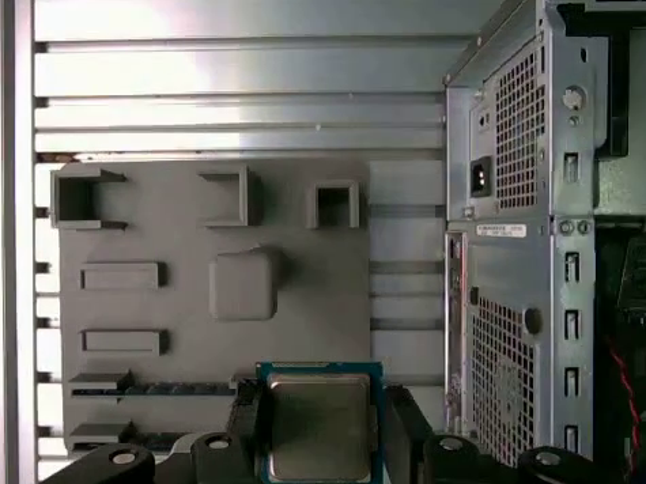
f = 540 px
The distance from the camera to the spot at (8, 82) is 379 mm.
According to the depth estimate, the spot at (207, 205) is 373 mm from the camera.
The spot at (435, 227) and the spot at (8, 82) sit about 326 mm from each other.
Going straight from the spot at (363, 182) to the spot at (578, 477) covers 285 mm.
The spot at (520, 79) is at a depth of 277 mm.
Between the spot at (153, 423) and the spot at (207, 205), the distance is 159 mm.
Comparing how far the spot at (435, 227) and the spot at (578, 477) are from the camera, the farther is the spot at (435, 227).
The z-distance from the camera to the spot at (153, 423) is 377 mm.
